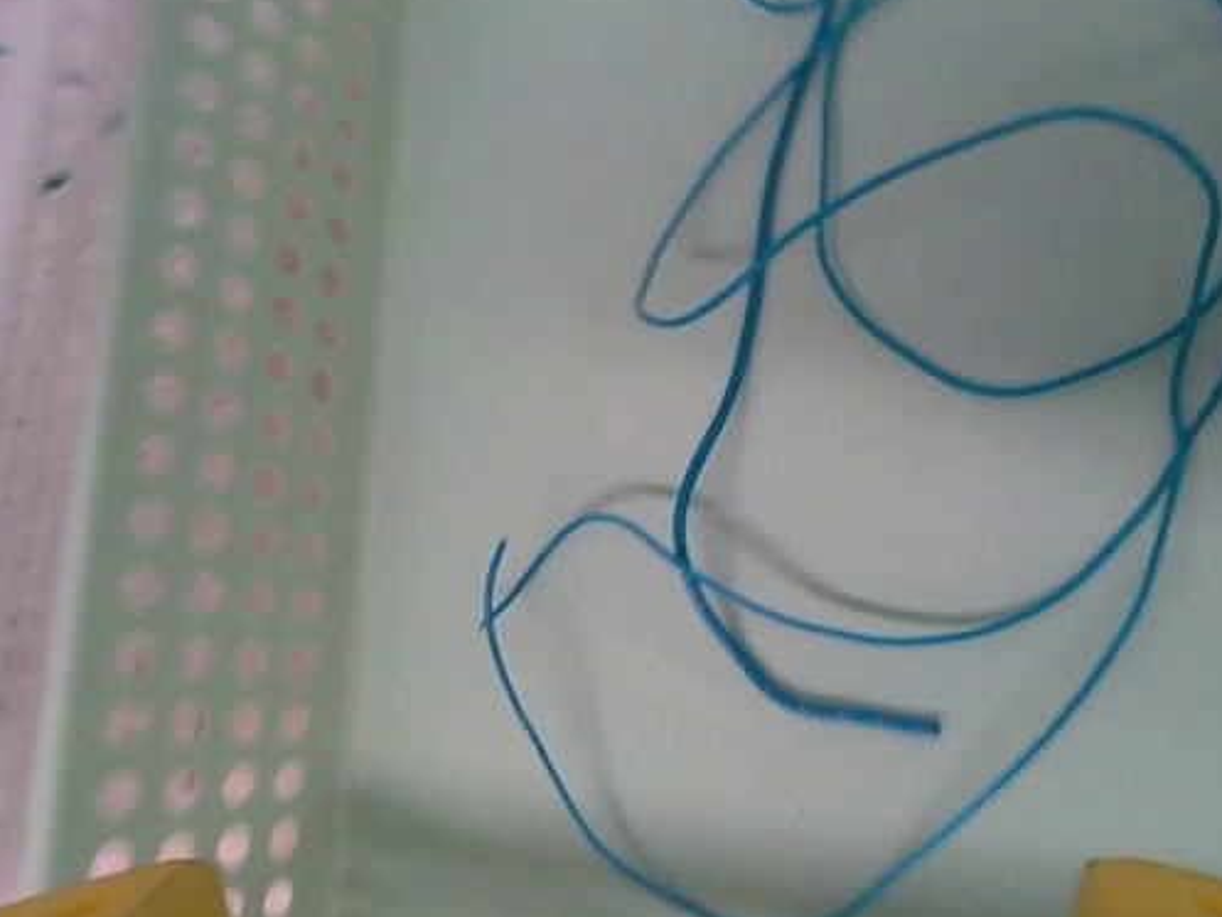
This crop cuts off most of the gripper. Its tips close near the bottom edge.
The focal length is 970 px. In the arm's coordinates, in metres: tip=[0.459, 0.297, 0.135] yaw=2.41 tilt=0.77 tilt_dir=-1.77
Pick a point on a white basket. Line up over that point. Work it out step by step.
White basket: at (342, 165)
Where the gripper would land: (907, 813)
Gap right in the picture ≈ -0.139 m
Gap up in the picture ≈ 0.171 m
Picture right, in the arm's axes = (cos(yaw), sin(yaw)) = (cos(2.41), sin(2.41)) = (-0.744, 0.668)
Picture up, in the arm's axes = (-sin(yaw), cos(yaw)) = (-0.668, -0.744)
Move = gap right × picture right + gap up × picture up = -0.139 × (-0.744, 0.668) + 0.171 × (-0.668, -0.744) = (-0.011, -0.220) m
Target = tip + move = (0.459, 0.297) + (-0.011, -0.220) = (0.448, 0.077) m
Length of the move = √((-0.011)² + (-0.220)²) = 0.220 m
Lined up to begin with (within 0.02 m)? 0.220 ≥ 0.02, so no
